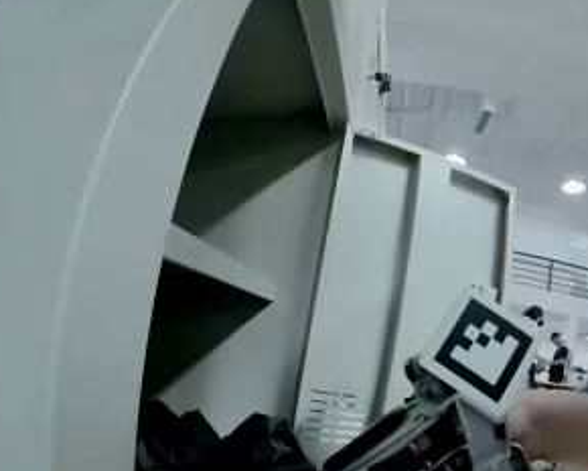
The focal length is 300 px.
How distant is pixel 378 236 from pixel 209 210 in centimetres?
22.1

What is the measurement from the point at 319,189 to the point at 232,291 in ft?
0.531

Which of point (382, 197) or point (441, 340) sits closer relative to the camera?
point (441, 340)

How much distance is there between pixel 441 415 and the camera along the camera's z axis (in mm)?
159

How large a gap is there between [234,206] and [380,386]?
11.40 inches

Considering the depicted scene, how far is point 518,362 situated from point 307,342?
0.710 ft

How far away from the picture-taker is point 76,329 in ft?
0.196

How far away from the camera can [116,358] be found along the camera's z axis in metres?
0.071

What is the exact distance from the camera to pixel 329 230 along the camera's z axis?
1.152 feet

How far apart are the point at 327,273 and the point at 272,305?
7.4cm

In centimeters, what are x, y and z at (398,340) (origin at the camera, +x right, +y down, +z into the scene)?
(11.8, 11.4, 31.6)

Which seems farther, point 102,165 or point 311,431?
point 311,431

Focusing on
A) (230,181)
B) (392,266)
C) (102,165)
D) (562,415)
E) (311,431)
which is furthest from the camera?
(230,181)

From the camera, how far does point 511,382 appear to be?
0.145 metres

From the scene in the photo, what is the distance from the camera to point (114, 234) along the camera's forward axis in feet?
0.237

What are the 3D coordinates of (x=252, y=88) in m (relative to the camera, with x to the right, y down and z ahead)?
(-0.052, -0.182, 0.385)

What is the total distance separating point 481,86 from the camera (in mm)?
1682

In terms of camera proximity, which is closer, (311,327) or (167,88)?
(167,88)

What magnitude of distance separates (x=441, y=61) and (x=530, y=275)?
9.742 feet

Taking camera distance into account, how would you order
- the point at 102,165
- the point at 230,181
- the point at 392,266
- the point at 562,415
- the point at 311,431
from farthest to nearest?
1. the point at 230,181
2. the point at 392,266
3. the point at 311,431
4. the point at 562,415
5. the point at 102,165

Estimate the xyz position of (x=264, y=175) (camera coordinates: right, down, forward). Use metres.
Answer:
(-0.038, -0.078, 0.412)

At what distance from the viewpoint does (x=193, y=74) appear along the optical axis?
9.7 cm

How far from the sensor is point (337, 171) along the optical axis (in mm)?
372
